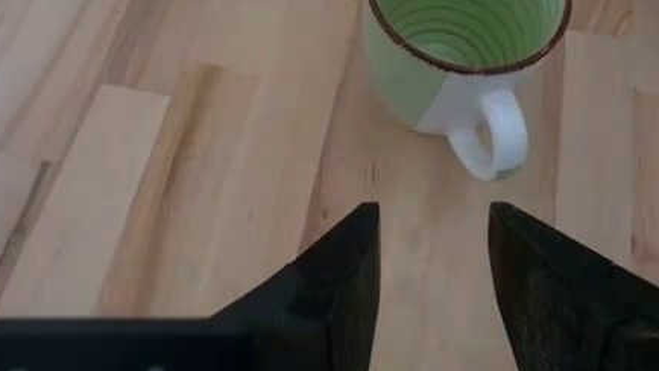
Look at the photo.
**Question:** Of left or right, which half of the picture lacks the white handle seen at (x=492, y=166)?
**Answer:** left

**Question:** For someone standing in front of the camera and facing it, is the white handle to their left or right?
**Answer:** left

